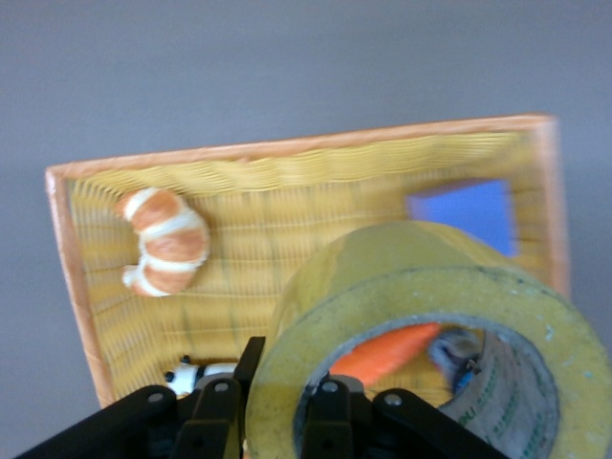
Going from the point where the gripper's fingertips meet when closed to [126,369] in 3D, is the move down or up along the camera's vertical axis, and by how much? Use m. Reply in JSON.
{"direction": "down", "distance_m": 0.065}

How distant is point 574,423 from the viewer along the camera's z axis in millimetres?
107

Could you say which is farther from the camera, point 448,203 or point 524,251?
point 524,251

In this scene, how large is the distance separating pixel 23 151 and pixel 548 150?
18.03 inches

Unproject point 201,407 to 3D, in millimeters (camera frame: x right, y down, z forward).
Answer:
(-31, 51, 107)

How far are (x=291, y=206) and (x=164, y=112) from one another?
0.145m

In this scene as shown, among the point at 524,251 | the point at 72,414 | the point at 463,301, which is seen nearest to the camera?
the point at 463,301

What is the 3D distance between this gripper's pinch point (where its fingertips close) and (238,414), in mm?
60

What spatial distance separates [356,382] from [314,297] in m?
0.054

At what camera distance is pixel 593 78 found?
320mm

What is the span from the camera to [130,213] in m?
0.317

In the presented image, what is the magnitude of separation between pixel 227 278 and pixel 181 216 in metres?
0.080

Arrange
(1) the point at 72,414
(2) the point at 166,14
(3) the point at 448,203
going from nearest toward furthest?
(3) the point at 448,203 → (2) the point at 166,14 → (1) the point at 72,414

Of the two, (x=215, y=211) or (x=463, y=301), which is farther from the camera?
(x=215, y=211)

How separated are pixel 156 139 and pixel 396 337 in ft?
0.951

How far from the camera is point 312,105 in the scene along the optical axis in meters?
0.333

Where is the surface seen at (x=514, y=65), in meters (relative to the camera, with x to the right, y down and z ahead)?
(0.180, -0.147, 0.320)

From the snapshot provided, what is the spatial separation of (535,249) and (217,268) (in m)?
0.279

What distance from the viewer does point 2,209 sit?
36.2cm

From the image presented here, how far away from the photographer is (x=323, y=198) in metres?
0.345

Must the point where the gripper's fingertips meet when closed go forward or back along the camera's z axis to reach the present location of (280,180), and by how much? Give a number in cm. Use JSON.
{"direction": "forward", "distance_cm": 16.6}

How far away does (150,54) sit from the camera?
0.332m

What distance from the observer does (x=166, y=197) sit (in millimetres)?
316

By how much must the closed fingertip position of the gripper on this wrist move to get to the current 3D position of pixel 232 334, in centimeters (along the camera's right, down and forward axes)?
(-6.6, 3.9, 20.7)

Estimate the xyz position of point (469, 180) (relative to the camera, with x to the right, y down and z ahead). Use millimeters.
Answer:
(135, -45, 313)

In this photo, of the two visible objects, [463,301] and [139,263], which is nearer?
[463,301]

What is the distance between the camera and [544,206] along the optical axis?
0.918 feet
